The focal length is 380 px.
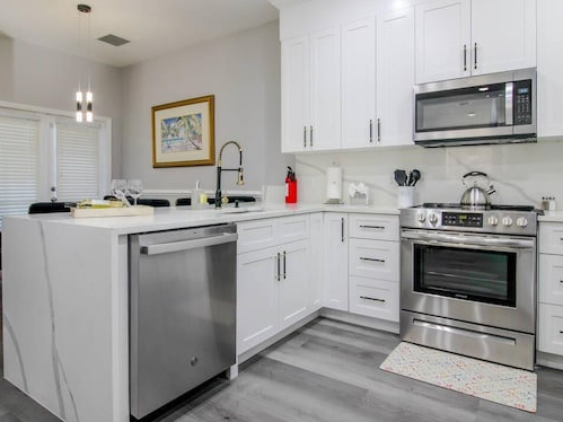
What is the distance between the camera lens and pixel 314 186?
3.81 m

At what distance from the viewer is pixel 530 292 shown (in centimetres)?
234

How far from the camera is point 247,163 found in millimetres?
4361

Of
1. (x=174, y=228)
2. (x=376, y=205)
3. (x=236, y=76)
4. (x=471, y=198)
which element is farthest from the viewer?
(x=236, y=76)

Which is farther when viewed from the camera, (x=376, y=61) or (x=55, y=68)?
(x=55, y=68)

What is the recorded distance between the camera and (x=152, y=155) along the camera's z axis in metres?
5.38

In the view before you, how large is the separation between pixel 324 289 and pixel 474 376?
1233mm

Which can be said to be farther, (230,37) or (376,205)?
(230,37)

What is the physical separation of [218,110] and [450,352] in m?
3.55

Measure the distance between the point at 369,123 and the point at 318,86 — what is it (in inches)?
24.1

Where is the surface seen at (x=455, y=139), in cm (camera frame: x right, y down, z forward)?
(125, -52, 274)

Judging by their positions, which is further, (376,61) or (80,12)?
(80,12)

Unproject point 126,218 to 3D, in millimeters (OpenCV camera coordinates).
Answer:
(-778, 36, 1897)

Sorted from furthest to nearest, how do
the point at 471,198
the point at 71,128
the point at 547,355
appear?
1. the point at 71,128
2. the point at 471,198
3. the point at 547,355

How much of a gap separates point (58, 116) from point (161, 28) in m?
1.97

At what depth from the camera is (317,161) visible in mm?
3781

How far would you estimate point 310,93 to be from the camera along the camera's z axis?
11.3 feet

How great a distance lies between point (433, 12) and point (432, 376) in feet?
8.36

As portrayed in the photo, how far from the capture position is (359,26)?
318 cm

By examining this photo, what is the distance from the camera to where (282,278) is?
2631mm

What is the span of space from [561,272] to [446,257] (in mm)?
635

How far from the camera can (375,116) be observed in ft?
10.3

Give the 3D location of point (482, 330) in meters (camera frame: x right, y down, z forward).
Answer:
(1.30, 0.77, 2.50)
